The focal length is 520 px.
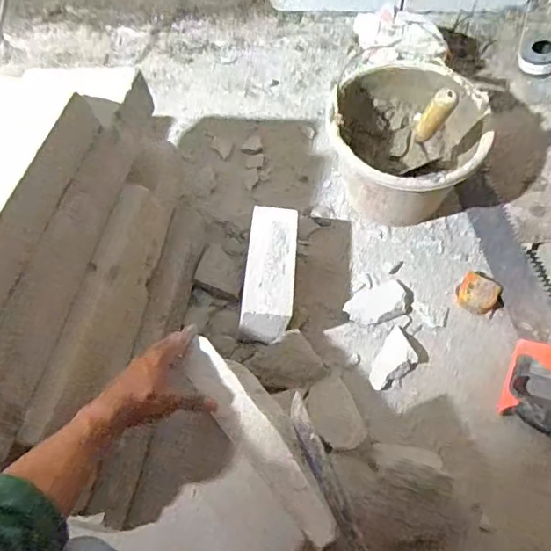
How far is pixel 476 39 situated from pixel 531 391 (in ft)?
2.649

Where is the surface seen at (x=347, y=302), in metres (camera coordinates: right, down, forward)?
(0.124, 0.047, 0.902)

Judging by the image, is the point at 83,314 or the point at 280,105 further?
the point at 280,105

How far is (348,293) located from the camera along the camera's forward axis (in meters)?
0.923

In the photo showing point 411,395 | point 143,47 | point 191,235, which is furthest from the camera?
point 143,47

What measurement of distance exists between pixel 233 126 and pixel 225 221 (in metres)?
0.248

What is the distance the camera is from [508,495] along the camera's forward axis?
749 millimetres

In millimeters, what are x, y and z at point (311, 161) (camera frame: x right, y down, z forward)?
(73, -233, 1063)

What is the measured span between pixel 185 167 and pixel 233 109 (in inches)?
8.24

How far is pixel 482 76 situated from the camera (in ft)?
3.816

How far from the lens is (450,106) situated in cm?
73.3

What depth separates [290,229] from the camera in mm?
858

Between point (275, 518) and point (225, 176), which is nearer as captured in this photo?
point (275, 518)

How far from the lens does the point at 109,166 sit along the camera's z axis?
71.5 cm

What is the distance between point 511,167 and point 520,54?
27.9cm

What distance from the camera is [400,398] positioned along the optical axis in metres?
0.823

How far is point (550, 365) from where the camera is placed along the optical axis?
0.781m

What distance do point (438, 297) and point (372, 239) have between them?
6.34 inches

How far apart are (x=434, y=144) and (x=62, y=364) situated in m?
0.705

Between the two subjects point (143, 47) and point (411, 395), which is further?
point (143, 47)

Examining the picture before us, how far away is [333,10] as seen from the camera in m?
1.231

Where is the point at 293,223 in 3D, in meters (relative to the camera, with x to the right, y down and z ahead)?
(0.030, -0.086, 0.864)

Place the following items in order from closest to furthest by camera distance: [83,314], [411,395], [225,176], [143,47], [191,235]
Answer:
[83,314], [411,395], [191,235], [225,176], [143,47]
